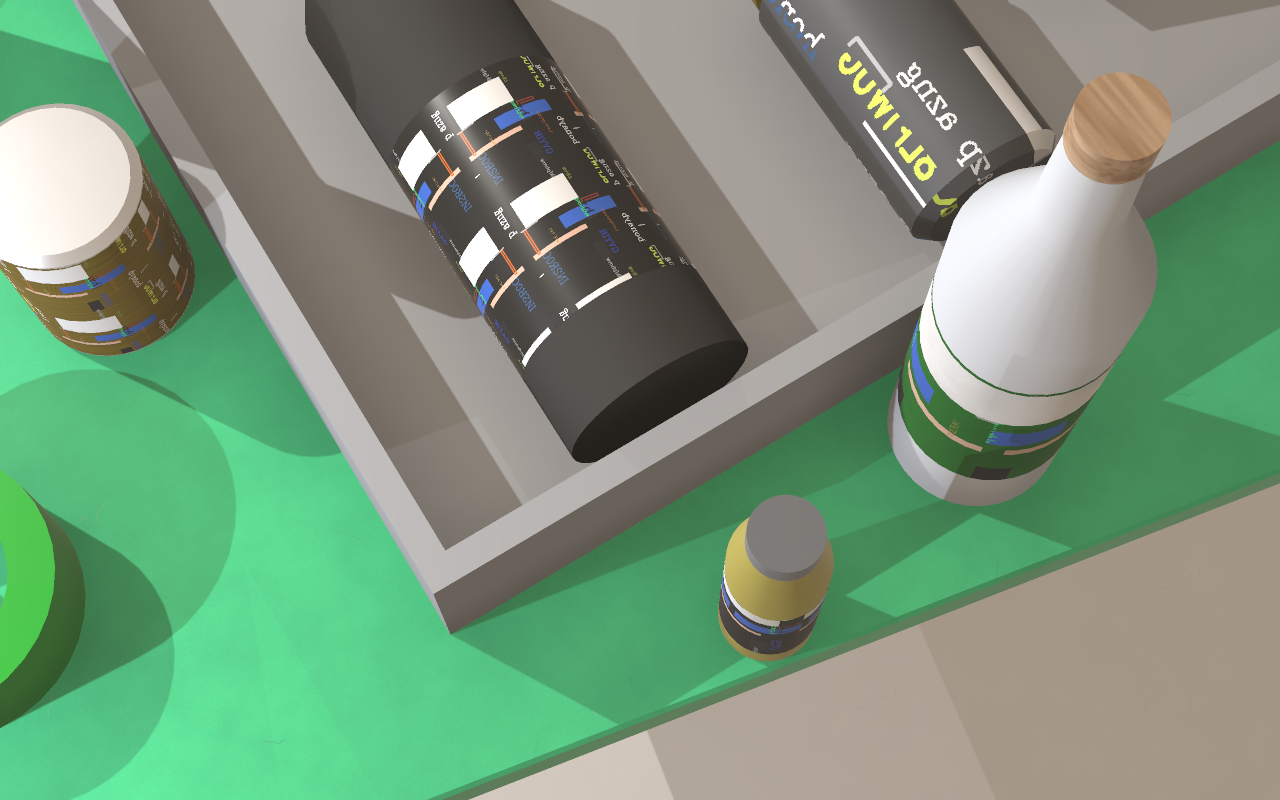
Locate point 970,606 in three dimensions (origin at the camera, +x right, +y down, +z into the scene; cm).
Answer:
(28.5, 17.8, 174.5)

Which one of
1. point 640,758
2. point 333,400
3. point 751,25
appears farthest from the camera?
point 640,758

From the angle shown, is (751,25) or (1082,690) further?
(1082,690)

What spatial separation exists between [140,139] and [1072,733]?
41.24 inches

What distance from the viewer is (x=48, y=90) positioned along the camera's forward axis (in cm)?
95.9

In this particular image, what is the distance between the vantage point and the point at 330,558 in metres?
0.885

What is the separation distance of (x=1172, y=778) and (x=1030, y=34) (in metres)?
0.920

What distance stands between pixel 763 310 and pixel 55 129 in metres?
0.316

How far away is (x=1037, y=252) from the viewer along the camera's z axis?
68.3 centimetres

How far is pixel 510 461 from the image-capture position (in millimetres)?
896

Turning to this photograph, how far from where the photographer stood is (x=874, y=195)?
0.937 metres

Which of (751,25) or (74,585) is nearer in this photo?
(74,585)

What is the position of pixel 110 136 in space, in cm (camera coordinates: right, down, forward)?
(-21.7, -10.8, 82.9)

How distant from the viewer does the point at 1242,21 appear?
966 millimetres

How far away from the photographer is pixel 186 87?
0.956 metres

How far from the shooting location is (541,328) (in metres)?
0.835

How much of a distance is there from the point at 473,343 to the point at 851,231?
18.1 cm
